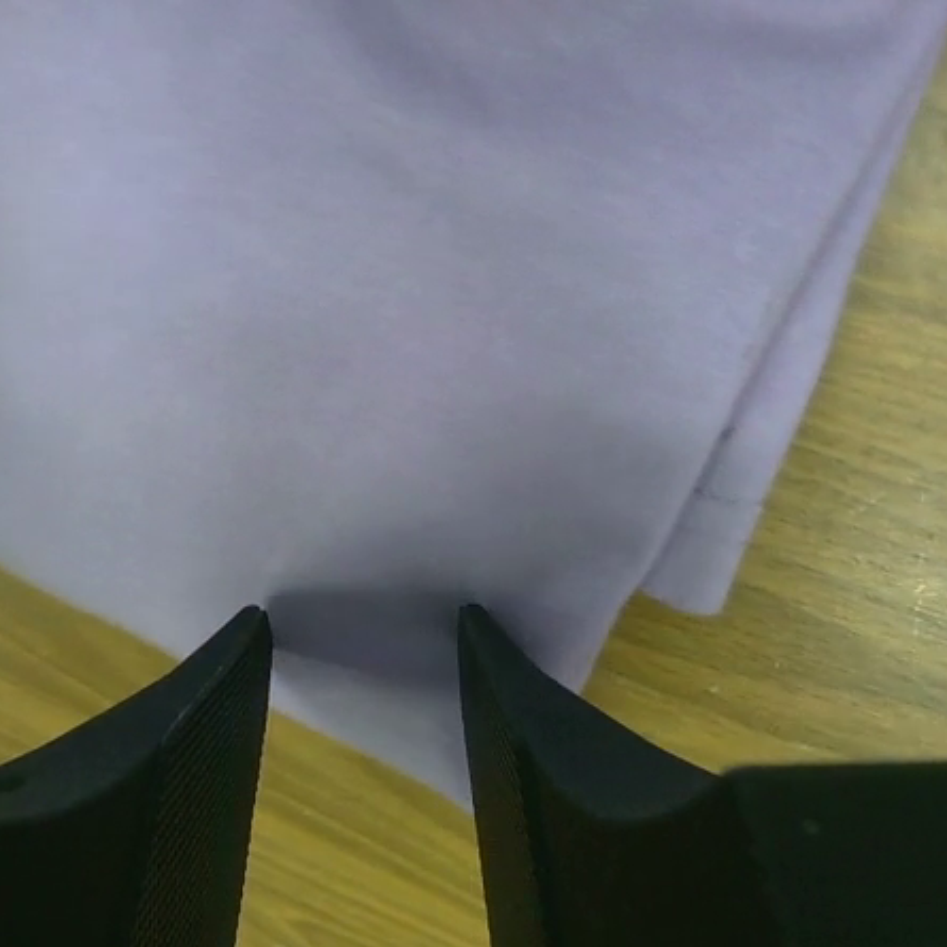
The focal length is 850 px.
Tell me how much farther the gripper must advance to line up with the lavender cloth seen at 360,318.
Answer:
~31 millimetres.
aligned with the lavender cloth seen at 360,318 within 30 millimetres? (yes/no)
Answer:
No.
